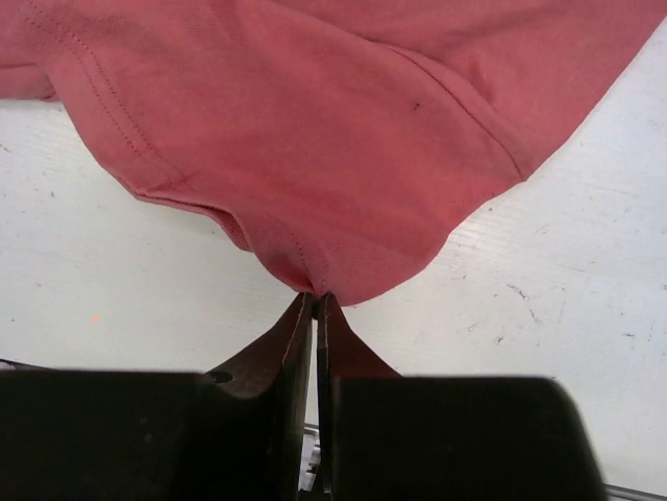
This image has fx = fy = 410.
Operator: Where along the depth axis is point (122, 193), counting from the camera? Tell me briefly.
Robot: Point (122, 193) is at a depth of 9.3in.
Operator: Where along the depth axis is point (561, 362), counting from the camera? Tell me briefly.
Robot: Point (561, 362) is at a depth of 10.7in.
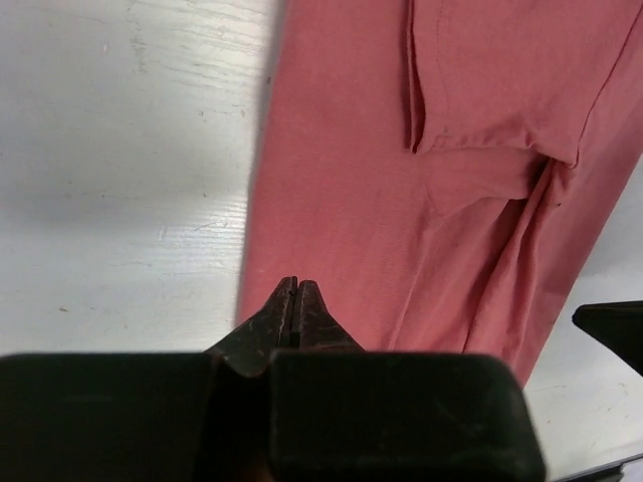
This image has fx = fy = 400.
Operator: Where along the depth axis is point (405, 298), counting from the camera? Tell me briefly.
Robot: Point (405, 298) is at a depth of 10.1in.
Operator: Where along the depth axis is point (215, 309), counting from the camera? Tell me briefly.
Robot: Point (215, 309) is at a depth of 8.5in.
